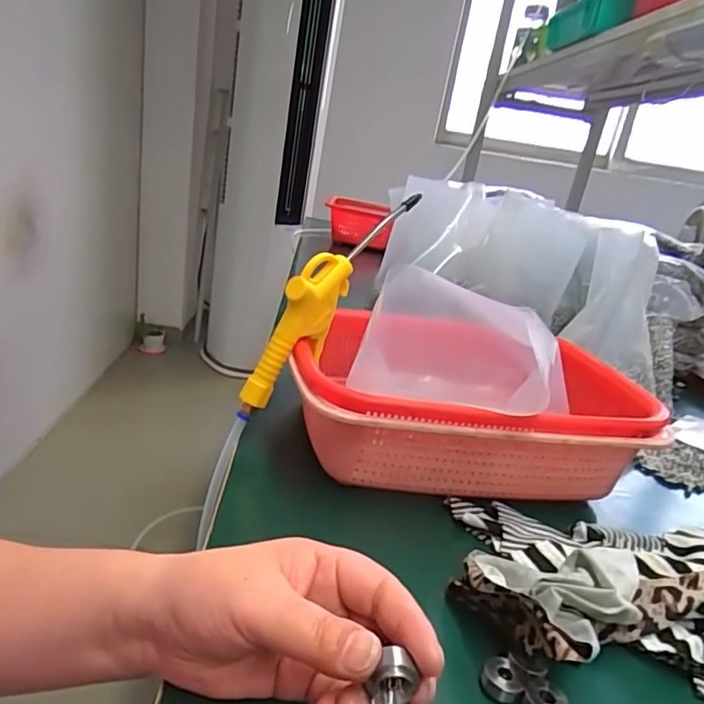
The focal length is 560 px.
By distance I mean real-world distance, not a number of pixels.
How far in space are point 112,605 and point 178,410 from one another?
2214mm

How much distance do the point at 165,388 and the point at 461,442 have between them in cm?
222.3

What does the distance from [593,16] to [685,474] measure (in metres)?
0.773

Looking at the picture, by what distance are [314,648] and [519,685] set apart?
12.8 centimetres

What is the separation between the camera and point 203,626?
0.700 feet

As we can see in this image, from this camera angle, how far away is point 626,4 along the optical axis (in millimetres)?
904

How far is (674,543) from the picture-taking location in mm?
417

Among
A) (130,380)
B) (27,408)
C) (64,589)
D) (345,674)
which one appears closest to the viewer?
(345,674)

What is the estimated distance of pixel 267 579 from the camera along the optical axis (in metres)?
0.226

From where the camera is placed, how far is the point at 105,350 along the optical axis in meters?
2.402

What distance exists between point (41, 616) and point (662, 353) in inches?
28.15

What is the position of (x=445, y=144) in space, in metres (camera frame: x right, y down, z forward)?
(0.450, -1.008, 2.773)

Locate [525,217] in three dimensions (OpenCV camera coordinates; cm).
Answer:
(22.1, -17.1, 73.2)

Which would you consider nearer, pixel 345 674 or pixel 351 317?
pixel 345 674

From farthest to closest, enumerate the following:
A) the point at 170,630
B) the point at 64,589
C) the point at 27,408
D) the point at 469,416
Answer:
the point at 27,408 → the point at 469,416 → the point at 64,589 → the point at 170,630

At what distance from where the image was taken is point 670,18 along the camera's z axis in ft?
2.508

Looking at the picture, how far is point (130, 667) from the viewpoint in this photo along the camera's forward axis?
23.9cm

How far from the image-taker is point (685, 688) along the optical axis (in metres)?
0.303

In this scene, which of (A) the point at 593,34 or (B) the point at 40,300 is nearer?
(A) the point at 593,34

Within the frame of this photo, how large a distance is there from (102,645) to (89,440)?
2.190 m

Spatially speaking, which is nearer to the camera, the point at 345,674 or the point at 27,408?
the point at 345,674

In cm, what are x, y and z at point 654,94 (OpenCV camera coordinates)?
(60.0, -51.1, 116.7)

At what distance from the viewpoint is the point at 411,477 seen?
0.408 metres
